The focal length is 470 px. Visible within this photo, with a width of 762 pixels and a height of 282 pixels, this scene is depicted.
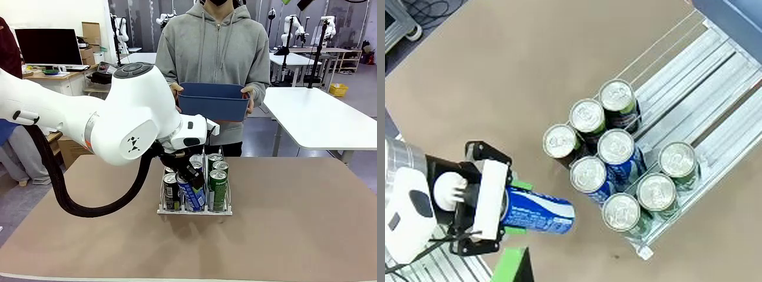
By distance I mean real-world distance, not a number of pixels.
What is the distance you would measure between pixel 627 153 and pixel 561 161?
11.2 centimetres

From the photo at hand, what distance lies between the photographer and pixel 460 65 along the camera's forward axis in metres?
0.94

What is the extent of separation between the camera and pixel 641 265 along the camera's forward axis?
72.2 centimetres

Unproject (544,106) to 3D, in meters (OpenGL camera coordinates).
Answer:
(-0.053, 0.063, -0.857)

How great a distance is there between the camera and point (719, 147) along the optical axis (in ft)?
2.40

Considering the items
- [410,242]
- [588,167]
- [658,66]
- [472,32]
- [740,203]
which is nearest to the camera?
[410,242]

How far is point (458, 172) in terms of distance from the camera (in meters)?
0.49

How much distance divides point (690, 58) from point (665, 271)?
0.37 m

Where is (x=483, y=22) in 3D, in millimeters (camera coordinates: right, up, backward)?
(-194, 247, -958)

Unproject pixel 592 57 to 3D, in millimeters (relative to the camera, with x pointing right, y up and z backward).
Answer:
(34, 155, -859)

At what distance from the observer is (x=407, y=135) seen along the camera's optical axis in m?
0.93

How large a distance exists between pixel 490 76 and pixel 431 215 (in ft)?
1.70

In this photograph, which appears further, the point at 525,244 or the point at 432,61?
the point at 432,61

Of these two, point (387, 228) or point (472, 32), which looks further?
point (472, 32)

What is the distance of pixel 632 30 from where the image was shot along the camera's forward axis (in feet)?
2.80

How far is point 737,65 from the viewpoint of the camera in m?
0.77

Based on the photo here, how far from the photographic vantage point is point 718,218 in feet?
2.32

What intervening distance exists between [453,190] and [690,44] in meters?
0.53

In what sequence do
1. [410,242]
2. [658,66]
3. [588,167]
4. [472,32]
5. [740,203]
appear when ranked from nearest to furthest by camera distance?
[410,242], [588,167], [740,203], [658,66], [472,32]

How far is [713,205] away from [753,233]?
0.261 ft

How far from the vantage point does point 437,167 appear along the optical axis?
0.47 metres

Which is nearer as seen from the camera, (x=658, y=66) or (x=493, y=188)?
(x=493, y=188)

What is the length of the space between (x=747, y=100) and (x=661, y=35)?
20.2 cm
